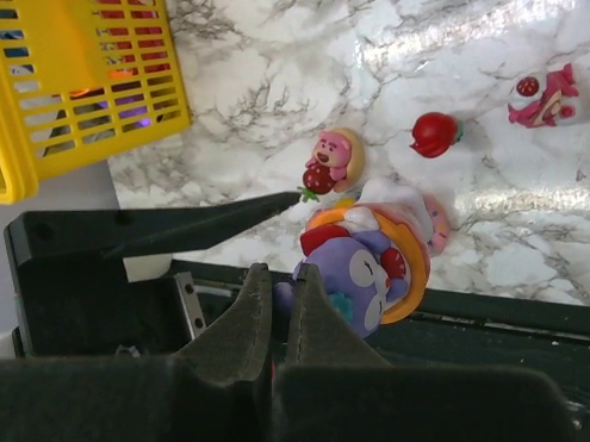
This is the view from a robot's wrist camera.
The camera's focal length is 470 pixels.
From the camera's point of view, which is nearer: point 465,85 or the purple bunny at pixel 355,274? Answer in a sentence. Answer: Out of point 465,85 and the purple bunny at pixel 355,274, closest to the camera is the purple bunny at pixel 355,274.
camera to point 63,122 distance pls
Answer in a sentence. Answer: The scene depth at point 63,122 is 0.467 m.
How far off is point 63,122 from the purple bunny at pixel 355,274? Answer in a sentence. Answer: The actual distance between the purple bunny at pixel 355,274 and point 63,122 is close to 0.414 m.
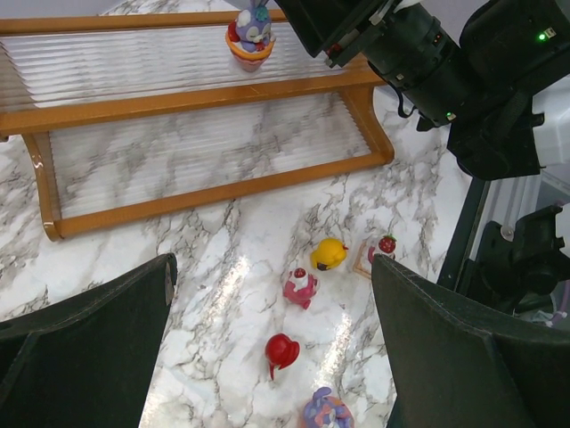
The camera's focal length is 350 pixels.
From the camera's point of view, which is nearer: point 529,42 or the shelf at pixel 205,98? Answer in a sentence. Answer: Out of point 529,42 and the shelf at pixel 205,98, closest to the camera is point 529,42.
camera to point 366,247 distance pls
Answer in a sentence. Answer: The scene depth at point 366,247 is 0.506 m.
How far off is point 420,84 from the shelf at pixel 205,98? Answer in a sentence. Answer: The actual distance between the shelf at pixel 205,98 and point 420,84 is close to 0.213 m.
